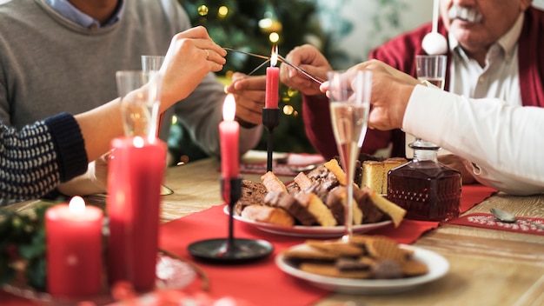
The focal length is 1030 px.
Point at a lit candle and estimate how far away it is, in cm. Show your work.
Location: (134, 209)
Edges: (132, 284), (137, 136)
Size in pixels = √((137 − 132)² + (284 − 136)²) = 148 px
Real size ≈ 16.2 cm
Depth = focal length × real size ÷ size in pixels = 1030 × 16.2 ÷ 148 = 112.7 cm
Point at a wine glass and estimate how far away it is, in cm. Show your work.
Location: (349, 126)
Edges: (346, 239), (349, 74)
Size in pixels = √((349 − 346)² + (239 − 74)²) = 165 px
Real size ≈ 20.5 cm
Depth = focal length × real size ÷ size in pixels = 1030 × 20.5 ÷ 165 = 128.0 cm
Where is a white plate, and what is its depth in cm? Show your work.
Location: (371, 284)
Edges: (282, 270), (446, 272)
Size in pixels = √((446 − 282)² + (272 − 270)²) = 164 px
Real size ≈ 18.3 cm
Depth = focal length × real size ÷ size in pixels = 1030 × 18.3 ÷ 164 = 114.9 cm
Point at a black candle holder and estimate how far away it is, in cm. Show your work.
Location: (230, 242)
Edges: (229, 262), (232, 178)
Size in pixels = √((232 − 229)² + (262 − 178)²) = 84 px
Real size ≈ 10.6 cm
Depth = focal length × real size ÷ size in pixels = 1030 × 10.6 ÷ 84 = 130.0 cm
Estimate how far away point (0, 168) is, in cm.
161.3
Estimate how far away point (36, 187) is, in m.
1.609
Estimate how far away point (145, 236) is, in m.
1.141
